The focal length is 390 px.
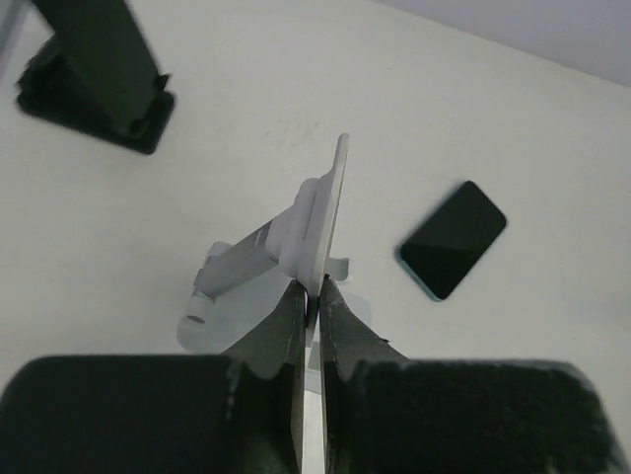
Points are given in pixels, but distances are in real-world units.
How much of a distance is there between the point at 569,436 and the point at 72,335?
328mm

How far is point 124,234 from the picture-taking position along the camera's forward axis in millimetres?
318

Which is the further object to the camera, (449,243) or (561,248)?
(561,248)

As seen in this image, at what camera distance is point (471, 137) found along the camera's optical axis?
48.4 cm

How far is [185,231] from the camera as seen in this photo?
1.098 feet

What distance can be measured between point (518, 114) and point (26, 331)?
600 millimetres

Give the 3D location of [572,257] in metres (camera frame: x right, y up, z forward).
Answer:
(0.311, -0.017, 0.468)

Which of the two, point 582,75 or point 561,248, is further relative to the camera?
point 582,75

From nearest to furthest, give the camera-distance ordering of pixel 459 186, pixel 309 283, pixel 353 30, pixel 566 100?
pixel 309 283 → pixel 459 186 → pixel 353 30 → pixel 566 100

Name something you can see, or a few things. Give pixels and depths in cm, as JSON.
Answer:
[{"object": "phone stand", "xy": [325, 207], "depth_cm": 13.6}]

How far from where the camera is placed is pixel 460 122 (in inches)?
19.19

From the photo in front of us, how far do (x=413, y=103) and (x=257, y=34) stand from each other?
0.200 meters

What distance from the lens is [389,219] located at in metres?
0.404

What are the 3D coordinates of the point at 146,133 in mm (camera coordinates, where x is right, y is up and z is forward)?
(-150, 96, 337)

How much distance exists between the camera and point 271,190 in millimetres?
373

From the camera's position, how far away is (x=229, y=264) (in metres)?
0.195

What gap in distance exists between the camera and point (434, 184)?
43.9cm

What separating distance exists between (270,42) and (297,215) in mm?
363
